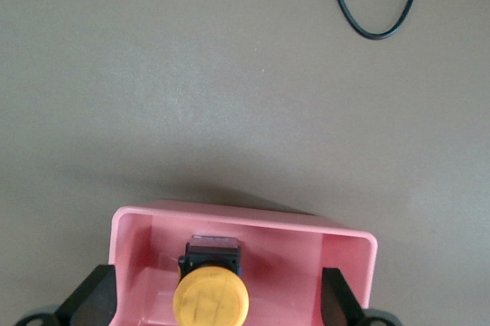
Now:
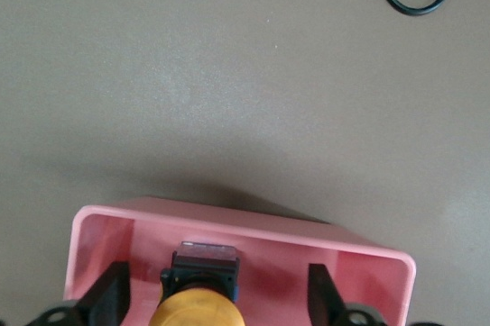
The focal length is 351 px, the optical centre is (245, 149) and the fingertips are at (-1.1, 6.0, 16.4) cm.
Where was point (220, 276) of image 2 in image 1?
[226, 259]
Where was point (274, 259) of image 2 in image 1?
[269, 246]
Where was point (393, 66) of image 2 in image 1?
[361, 82]
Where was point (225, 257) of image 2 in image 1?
[228, 245]
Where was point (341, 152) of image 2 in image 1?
[321, 155]
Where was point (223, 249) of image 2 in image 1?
[227, 240]
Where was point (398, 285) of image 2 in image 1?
[364, 257]
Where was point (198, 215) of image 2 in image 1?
[207, 211]
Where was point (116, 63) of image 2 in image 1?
[132, 90]
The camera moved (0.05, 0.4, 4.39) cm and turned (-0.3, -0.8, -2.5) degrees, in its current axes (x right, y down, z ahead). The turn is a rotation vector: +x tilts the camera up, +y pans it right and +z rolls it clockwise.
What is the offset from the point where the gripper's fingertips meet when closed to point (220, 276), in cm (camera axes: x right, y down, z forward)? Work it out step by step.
In image 1: (226, 259)
Lens distortion: small
Corrected for the turn = (226, 259) rotated by (0.3, 0.8, 2.5) degrees = (226, 256)
Parallax in y = 256 − 276 = -20 px
Pixels from centre = 256 − 149 = 107 px
Depth = (focal length × move down − pixels from centre × move ahead) ÷ parallax = (351 × 0.4 − 107 × 4.39) ÷ (-20) = (140.4 − 469.73) ÷ (-20) = -329.33 ÷ (-20) = 16.5 cm
Right of the camera = (x − centre x) × depth ÷ focal length = (220 − 245) × 16.5 ÷ 351 = -1.2 cm
Down from the camera = (y − centre y) × depth ÷ focal length = (276 − 149) × 16.5 ÷ 351 = 6.0 cm
From the fingertips = (right, down, depth) − fingertips = (-1.2, 6.0, 16.5) − (-1.1, 6.0, 16.4) = (-0.1, 0.0, 0.1) cm
Is that point where the fingertips would close? yes
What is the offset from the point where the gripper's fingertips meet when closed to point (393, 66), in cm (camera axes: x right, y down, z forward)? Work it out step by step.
In image 1: (361, 82)
Lens distortion: small
Corrected for the turn = (361, 82) rotated by (0.3, 0.8, 2.5) degrees = (369, 85)
Parallax in x = 369 − 393 = -24 px
Pixels from centre = 369 − 245 = 124 px
Depth = (focal length × move right − pixels from centre × move ahead) ÷ parallax = (351 × 0.05 − 124 × 4.39) ÷ (-24) = (17.55 − 544.36) ÷ (-24) = -526.81 ÷ (-24) = 22.0 cm
Right of the camera ≈ 9.4 cm
Down from the camera ≈ -5.2 cm
From the fingertips = (right, down, depth) − fingertips = (9.4, -5.2, 22.0) − (-1.1, 6.0, 16.4) = (10.5, -11.2, 5.6) cm
Is that point where the fingertips would close? no
